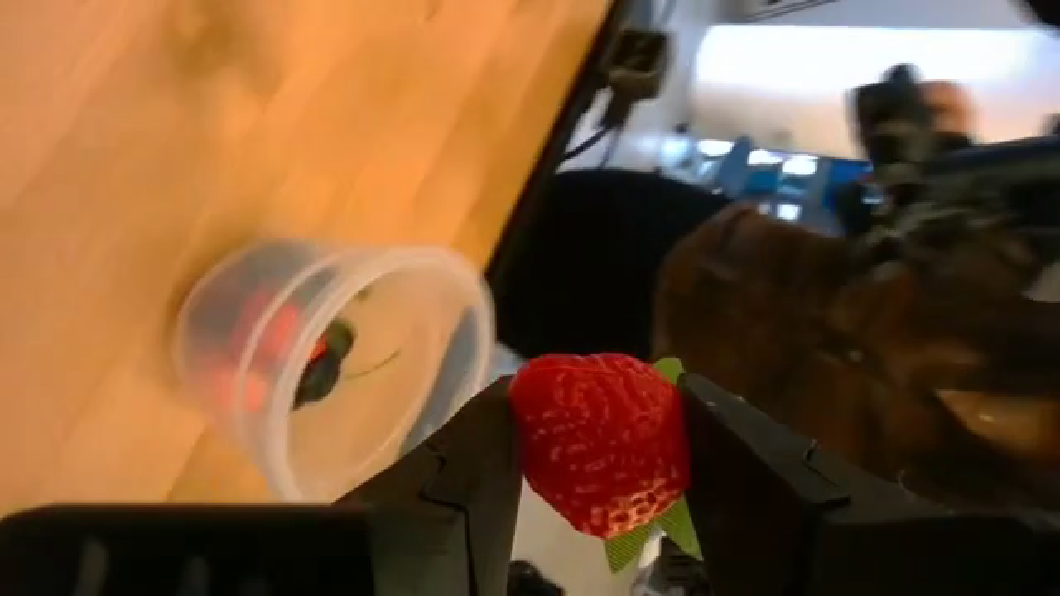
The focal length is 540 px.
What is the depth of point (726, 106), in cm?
197.0
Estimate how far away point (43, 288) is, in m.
0.163
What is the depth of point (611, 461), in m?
0.085
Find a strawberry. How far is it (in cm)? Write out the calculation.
Position in the image: (598, 439)
Opposite edges: (521, 472), (688, 447)
Apparent size = √((688 - 521)² + (472 - 447)²) = 169 px
Real size ≈ 2.8 cm
Distance from the camera = focal length · real size / apparent size = 540 · 2.8 / 169 = 8.9 cm
